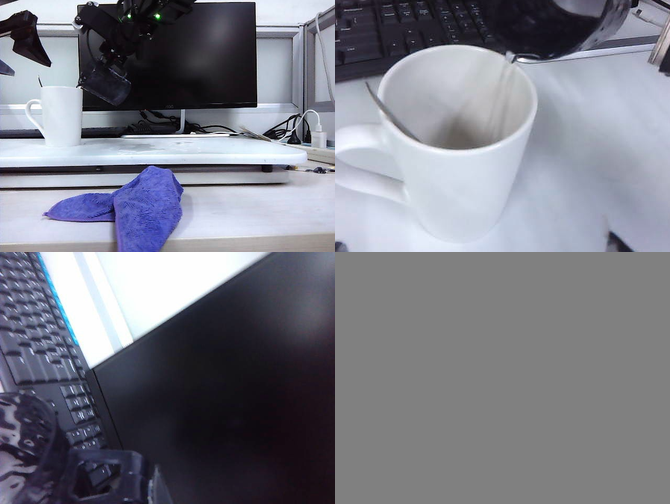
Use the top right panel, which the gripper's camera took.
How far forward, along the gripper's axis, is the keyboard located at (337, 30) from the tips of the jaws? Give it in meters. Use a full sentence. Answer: Moving straight along its axis, the tool tip reaches the level of the keyboard located at (337, 30) after 0.294 meters.
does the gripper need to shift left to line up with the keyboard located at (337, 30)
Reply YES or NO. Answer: YES
